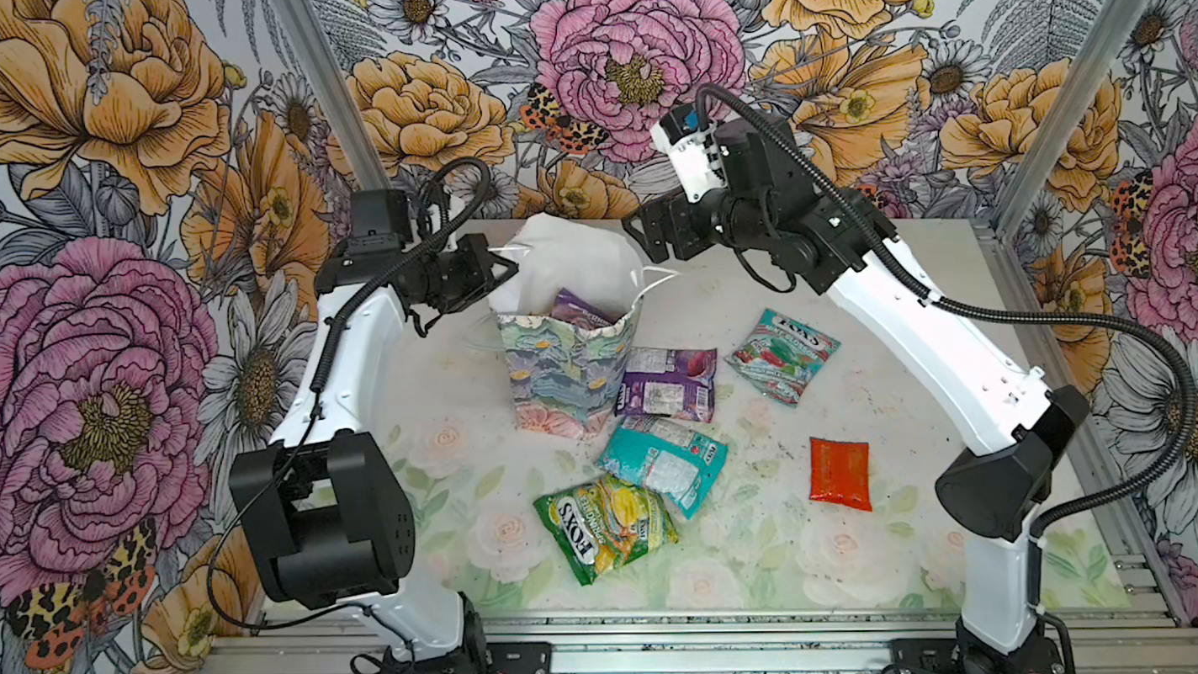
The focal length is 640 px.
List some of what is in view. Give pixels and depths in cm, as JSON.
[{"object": "green Fox's candy packet", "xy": [611, 516], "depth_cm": 84.5}]
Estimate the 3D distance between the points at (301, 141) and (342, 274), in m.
0.494
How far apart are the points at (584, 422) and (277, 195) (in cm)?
54.5
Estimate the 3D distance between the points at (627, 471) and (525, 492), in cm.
15.3
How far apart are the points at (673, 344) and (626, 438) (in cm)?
20.0
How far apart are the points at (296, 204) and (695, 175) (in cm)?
66.7
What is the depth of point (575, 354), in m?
0.805
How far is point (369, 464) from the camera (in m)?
0.444
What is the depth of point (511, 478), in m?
0.912
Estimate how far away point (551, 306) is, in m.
0.975
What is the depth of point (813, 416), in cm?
97.6
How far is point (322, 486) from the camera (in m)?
0.485
